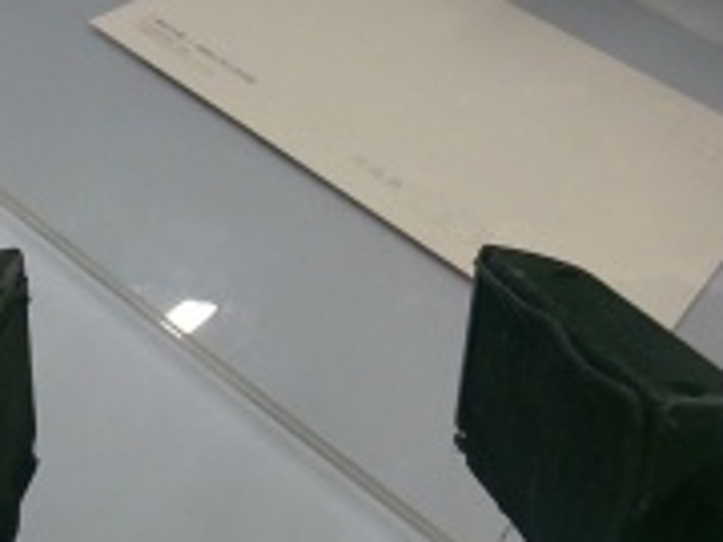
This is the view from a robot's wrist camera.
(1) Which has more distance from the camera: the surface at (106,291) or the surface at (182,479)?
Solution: surface at (106,291)
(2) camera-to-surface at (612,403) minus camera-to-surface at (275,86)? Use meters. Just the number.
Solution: -0.181
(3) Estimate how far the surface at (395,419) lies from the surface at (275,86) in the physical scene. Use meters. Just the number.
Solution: 0.119
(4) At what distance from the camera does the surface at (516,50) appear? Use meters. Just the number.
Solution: 0.316
